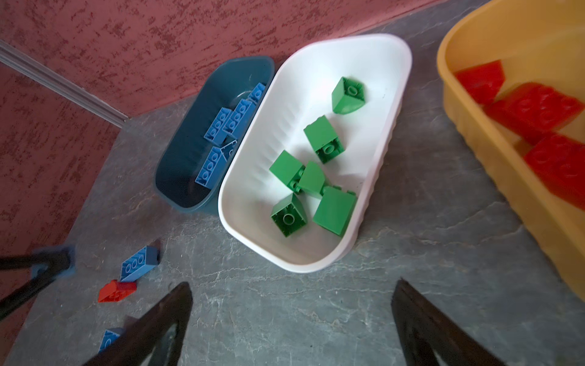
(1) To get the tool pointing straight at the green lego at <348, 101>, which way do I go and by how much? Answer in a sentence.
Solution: To aim the arm at the green lego at <348, 101>, jog it 0.078 m to the right and 0.051 m up.
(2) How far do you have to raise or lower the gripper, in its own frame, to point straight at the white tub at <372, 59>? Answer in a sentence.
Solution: In the end effector's frame, the vertical correction needed to align with the white tub at <372, 59> is 0.095 m up.
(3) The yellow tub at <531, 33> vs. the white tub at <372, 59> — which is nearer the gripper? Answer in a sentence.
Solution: The jaws are nearer to one of the yellow tub at <531, 33> and the white tub at <372, 59>, namely the white tub.
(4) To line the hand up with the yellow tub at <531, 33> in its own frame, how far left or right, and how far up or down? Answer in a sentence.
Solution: To center the yellow tub at <531, 33> on the tool axis, the gripper moves 0.231 m to the right and 0.114 m up.
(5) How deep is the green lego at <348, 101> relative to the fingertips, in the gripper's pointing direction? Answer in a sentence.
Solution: The approach depth from the fingertips to the green lego at <348, 101> is about 0.209 m.
